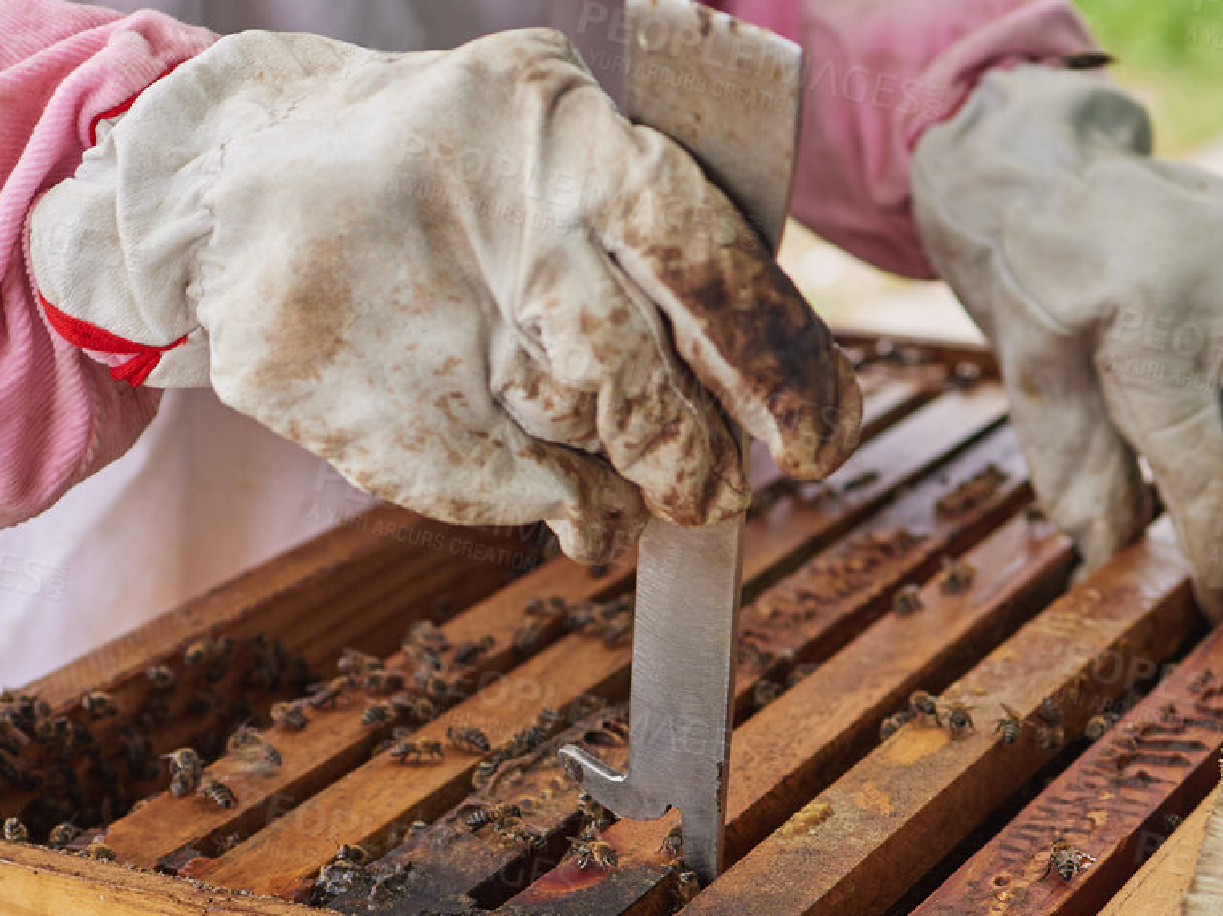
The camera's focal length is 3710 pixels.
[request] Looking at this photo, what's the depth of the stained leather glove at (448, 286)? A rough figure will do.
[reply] Roughly 92 cm.
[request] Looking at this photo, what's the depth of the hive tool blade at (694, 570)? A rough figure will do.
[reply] Roughly 96 cm.
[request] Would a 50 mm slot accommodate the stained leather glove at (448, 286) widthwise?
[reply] No
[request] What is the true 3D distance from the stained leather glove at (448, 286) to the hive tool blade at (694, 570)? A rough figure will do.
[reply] That's roughly 10 cm.
